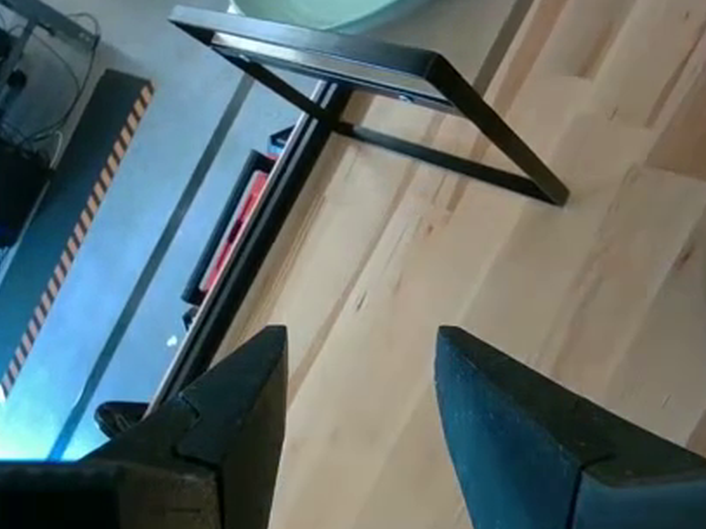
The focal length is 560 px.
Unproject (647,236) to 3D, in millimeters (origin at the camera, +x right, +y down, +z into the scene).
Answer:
(165, -16, 325)

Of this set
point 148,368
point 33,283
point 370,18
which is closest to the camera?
point 370,18

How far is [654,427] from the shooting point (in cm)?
30.0

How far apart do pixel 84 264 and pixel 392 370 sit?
7.362 ft

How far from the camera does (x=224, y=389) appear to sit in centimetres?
7.5

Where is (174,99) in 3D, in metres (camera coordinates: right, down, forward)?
(-0.738, -0.679, 2.254)

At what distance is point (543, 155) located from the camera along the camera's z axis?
372 mm

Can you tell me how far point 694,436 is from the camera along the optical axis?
0.289 m

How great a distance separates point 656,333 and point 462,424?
26.2cm

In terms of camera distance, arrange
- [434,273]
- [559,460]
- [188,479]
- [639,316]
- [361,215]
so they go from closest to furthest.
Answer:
[188,479]
[559,460]
[639,316]
[434,273]
[361,215]

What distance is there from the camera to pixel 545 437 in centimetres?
6.8

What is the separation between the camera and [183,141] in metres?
2.138

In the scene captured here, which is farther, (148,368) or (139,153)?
(139,153)

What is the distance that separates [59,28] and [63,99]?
0.354 metres

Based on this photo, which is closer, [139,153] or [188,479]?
[188,479]

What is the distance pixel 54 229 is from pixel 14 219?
339 millimetres

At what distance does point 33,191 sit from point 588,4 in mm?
2910

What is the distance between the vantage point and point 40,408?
87.08 inches

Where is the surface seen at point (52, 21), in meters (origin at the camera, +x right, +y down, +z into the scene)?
(-1.515, -1.226, 2.698)

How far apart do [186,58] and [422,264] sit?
2.209 meters

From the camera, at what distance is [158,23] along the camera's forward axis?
2.502 metres

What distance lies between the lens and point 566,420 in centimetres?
7.0
